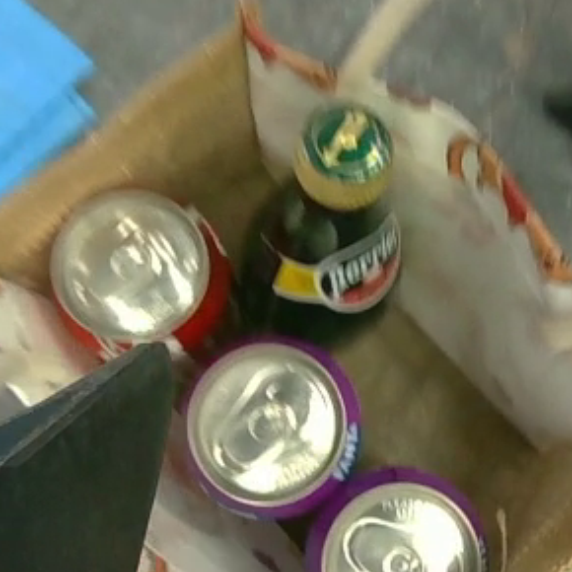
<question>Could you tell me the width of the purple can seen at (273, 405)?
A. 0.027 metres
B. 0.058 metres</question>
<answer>B.</answer>
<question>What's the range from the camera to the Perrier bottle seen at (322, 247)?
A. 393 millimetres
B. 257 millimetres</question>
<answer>B.</answer>
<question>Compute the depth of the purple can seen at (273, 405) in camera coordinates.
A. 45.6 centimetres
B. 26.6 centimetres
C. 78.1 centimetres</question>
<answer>B.</answer>
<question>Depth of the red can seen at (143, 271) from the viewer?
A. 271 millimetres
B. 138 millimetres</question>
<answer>A.</answer>
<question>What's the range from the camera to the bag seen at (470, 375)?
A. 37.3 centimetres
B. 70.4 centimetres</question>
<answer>A.</answer>
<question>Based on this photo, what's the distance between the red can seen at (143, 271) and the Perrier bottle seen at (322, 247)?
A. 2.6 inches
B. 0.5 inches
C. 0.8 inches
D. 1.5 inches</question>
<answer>A.</answer>
